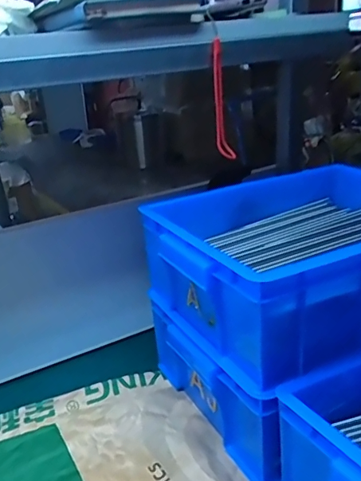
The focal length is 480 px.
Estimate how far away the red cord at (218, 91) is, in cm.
56.0
